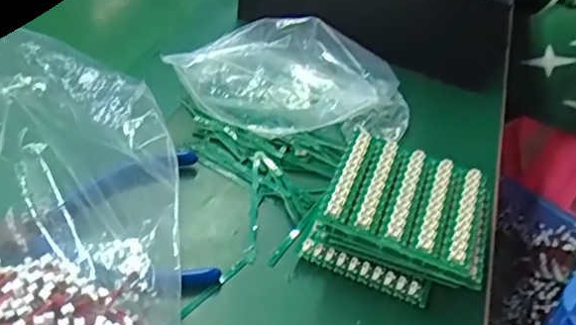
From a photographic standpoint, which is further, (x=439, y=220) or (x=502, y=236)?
(x=502, y=236)

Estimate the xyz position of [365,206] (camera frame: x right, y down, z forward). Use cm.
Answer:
(4.5, 2.6, 34.7)

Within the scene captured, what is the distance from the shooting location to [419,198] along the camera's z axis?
35.9 cm

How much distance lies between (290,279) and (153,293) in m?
0.083

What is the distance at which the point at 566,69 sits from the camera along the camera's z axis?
978mm

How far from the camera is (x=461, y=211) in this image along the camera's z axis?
1.162ft

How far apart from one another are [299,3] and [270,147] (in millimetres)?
181

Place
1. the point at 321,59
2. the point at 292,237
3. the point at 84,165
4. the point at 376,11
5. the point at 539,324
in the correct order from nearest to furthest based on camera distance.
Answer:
the point at 84,165
the point at 292,237
the point at 321,59
the point at 376,11
the point at 539,324

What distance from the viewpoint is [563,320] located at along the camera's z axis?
47.5cm

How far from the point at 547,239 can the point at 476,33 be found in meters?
0.487

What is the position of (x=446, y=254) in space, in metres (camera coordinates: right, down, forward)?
(0.088, 0.051, 0.332)

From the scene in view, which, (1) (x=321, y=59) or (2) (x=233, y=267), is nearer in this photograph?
(2) (x=233, y=267)

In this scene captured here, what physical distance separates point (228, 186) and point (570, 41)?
771 millimetres

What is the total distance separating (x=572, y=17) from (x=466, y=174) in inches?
30.05

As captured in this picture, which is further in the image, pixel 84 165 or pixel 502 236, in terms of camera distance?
pixel 502 236

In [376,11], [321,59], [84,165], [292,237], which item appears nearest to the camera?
[84,165]

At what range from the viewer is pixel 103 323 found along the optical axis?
28.3 cm

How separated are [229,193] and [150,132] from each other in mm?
70

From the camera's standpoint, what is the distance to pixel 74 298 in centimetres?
28.6

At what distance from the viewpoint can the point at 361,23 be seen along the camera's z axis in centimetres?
53.5

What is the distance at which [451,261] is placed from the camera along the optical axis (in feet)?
1.079

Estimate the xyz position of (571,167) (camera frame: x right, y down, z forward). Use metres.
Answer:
(0.584, 0.011, 1.238)

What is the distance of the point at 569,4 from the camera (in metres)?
1.074
